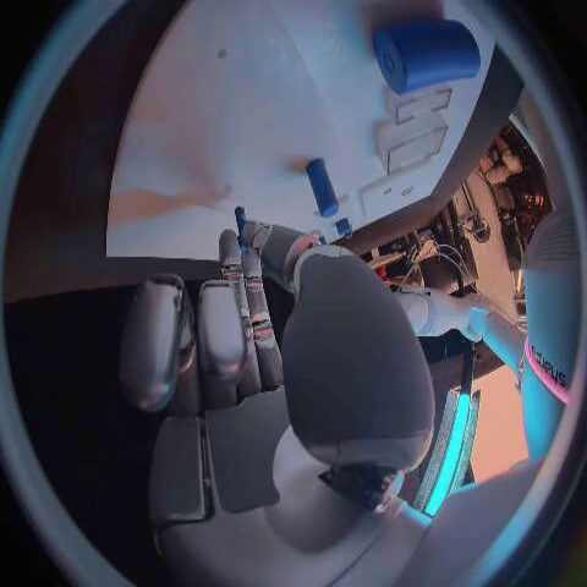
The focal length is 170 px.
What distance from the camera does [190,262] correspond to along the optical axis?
23.1 centimetres

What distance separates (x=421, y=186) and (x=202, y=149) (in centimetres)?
33.2

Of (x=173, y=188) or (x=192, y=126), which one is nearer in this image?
(x=192, y=126)

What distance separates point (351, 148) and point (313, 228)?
146 millimetres

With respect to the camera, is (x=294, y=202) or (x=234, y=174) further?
(x=294, y=202)

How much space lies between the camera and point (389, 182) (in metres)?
0.183

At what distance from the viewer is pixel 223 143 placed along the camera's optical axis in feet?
0.294

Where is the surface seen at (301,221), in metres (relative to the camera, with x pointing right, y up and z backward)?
(0.018, 0.086, -0.240)

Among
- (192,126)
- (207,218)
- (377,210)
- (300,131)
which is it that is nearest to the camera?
(192,126)

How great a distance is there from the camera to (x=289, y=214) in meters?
0.209

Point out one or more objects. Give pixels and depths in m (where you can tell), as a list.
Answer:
- thick cylinder (427,55)
- board (220,136): 0.084 m

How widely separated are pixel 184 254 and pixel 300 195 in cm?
17.1

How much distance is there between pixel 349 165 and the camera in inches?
5.92

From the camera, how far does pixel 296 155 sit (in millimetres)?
123

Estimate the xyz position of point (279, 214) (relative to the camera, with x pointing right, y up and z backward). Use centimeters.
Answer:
(-1.3, 8.0, -20.2)

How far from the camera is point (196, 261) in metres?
0.238

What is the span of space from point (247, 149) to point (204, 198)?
0.056 m

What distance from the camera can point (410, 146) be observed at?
4.37 inches
